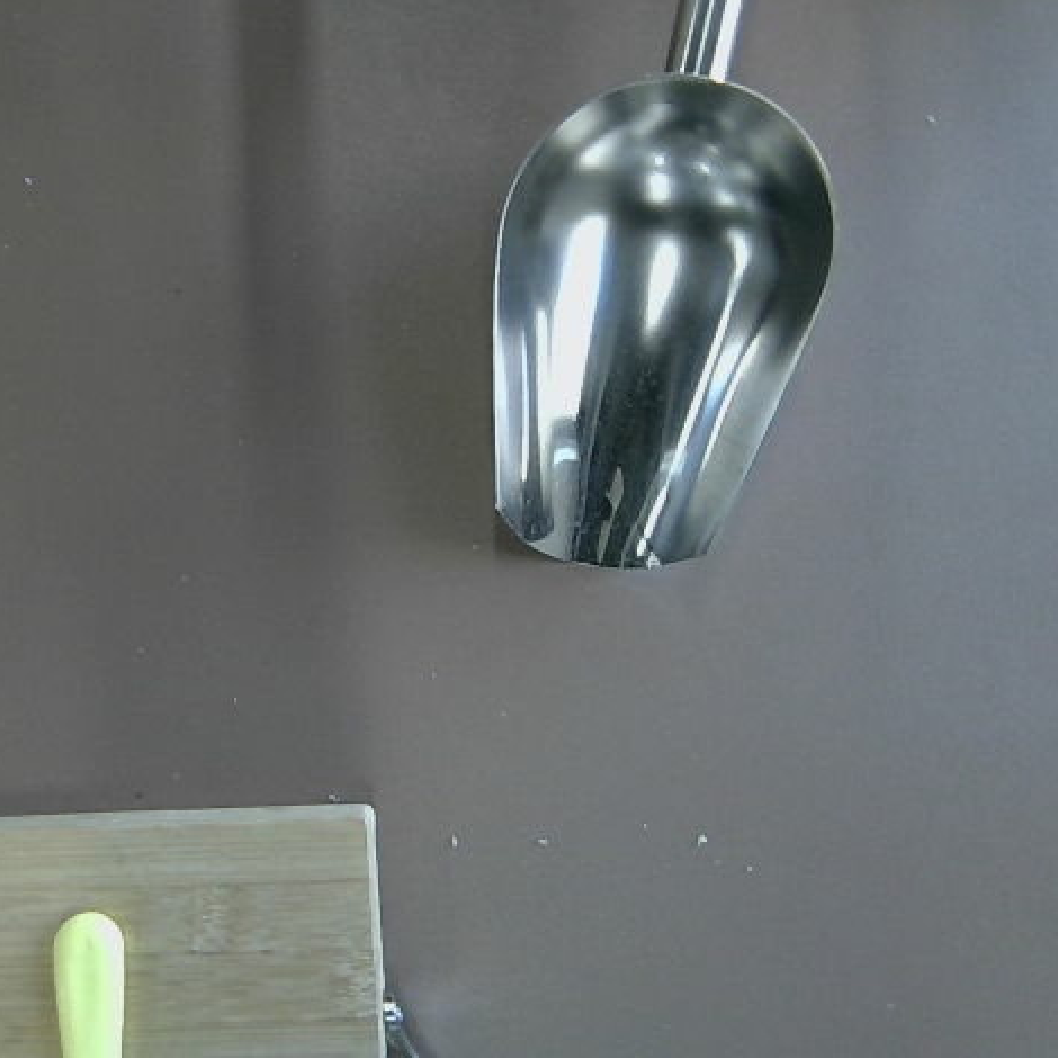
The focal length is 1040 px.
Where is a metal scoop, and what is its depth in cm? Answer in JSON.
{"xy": [665, 241], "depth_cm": 32.0}
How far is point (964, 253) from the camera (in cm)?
33.8
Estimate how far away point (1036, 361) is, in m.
0.34
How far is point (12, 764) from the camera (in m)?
0.35
